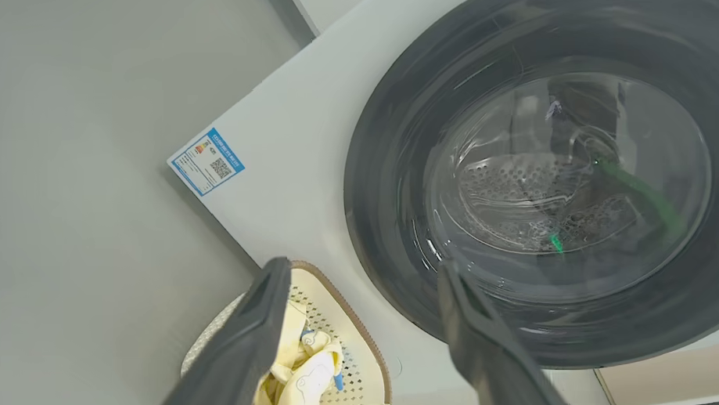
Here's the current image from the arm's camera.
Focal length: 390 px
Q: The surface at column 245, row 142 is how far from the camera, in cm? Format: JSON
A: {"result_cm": 50}
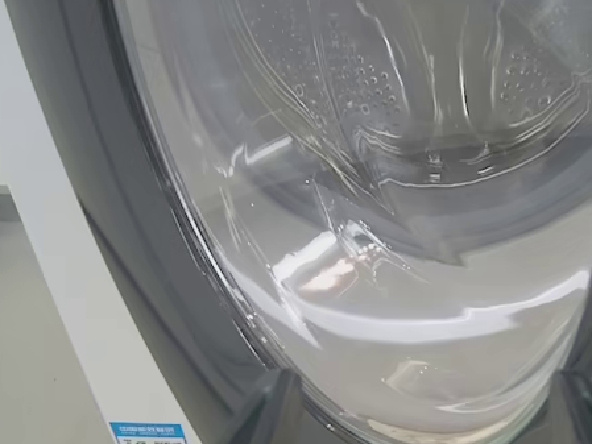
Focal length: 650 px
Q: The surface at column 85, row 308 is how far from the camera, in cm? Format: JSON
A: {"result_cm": 52}
